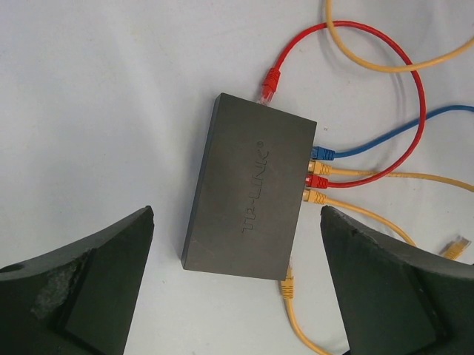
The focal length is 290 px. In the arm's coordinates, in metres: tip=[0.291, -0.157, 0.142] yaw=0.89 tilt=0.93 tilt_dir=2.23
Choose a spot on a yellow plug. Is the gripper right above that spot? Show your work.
Yellow plug: pixel (287, 285)
Where the gripper would land: (202, 202)
Gap right in the picture ~ 0.089 m
Gap up in the picture ~ -0.088 m
Picture right, in the arm's axes = (cos(yaw), sin(yaw)) = (cos(0.89), sin(0.89)) = (0.629, 0.777)
Picture up, in the arm's axes = (-sin(yaw), cos(yaw)) = (-0.777, 0.629)
Move = gap right * picture right + gap up * picture up = 0.089 * (0.629, 0.777) + (-0.088) * (-0.777, 0.629) = (0.124, 0.014) m
Target = tip + move = (0.291, -0.157) + (0.124, 0.014) = (0.415, -0.143) m
Length of the move = sqrt(0.124**2 + 0.014**2) = 0.125 m
Lined up (within 0.02 m)? 0.125 >= 0.02, so no
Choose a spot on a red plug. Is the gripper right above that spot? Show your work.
Red plug: pixel (271, 78)
Where the gripper would land: (202, 202)
Gap right in the picture ~ 0.069 m
Gap up in the picture ~ 0.118 m
Picture right, in the arm's axes = (cos(yaw), sin(yaw)) = (cos(0.89), sin(0.89)) = (0.629, 0.777)
Picture up, in the arm's axes = (-sin(yaw), cos(yaw)) = (-0.777, 0.629)
Move = gap right * picture right + gap up * picture up = 0.069 * (0.629, 0.777) + 0.118 * (-0.777, 0.629) = (-0.048, 0.128) m
Target = tip + move = (0.291, -0.157) + (-0.048, 0.128) = (0.243, -0.029) m
Length of the move = sqrt((-0.048)**2 + 0.128**2) = 0.137 m
Lined up (within 0.02 m)? 0.137 >= 0.02, so no
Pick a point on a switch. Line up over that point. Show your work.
Switch: pixel (252, 196)
Where the gripper would land: (202, 202)
Gap right in the picture ~ 0.044 m
Gap up in the picture ~ 0.004 m
Picture right, in the arm's axes = (cos(yaw), sin(yaw)) = (cos(0.89), sin(0.89)) = (0.629, 0.777)
Picture up, in the arm's axes = (-sin(yaw), cos(yaw)) = (-0.777, 0.629)
Move = gap right * picture right + gap up * picture up = 0.044 * (0.629, 0.777) + 0.004 * (-0.777, 0.629) = (0.025, 0.037) m
Target = tip + move = (0.291, -0.157) + (0.025, 0.037) = (0.316, -0.120) m
Length of the move = sqrt(0.025**2 + 0.037**2) = 0.045 m
Lined up before the move (within 0.02 m)? 0.045 >= 0.02, so no
